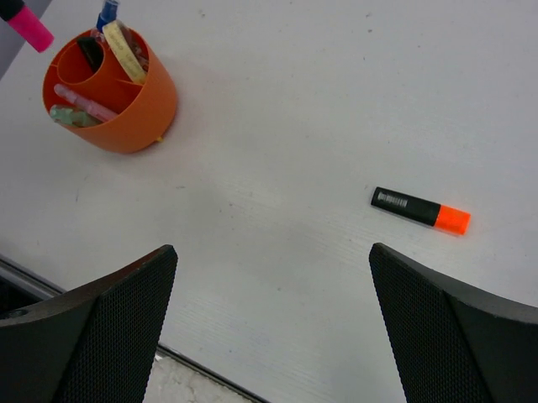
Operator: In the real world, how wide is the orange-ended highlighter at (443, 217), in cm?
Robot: Maybe 2.6 cm.
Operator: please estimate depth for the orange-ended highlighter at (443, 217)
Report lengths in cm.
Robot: Somewhere near 36.1 cm.
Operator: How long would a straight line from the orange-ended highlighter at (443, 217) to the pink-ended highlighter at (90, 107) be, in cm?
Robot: About 42.1 cm.
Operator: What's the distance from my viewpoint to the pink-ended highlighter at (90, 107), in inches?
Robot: Somewhere near 15.0 in.
